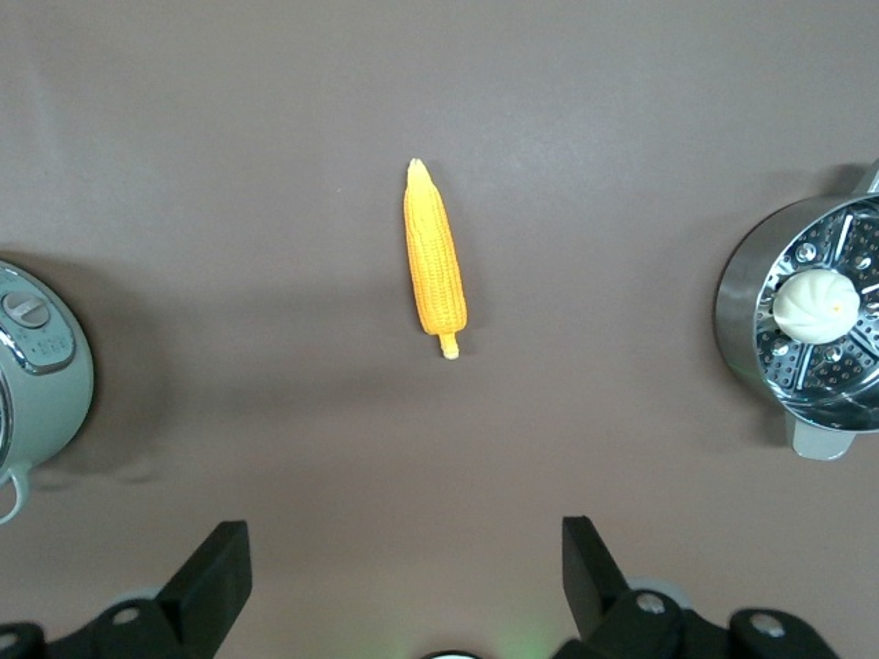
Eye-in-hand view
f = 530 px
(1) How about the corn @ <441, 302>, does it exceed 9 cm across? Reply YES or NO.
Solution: NO
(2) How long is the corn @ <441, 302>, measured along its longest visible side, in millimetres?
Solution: about 210 mm
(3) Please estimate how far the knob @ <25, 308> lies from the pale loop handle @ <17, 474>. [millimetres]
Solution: about 162 mm
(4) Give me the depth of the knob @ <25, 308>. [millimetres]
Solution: about 502 mm
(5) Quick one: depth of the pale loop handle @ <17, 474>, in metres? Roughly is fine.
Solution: about 0.51 m
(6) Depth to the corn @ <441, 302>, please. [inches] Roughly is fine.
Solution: about 21 in
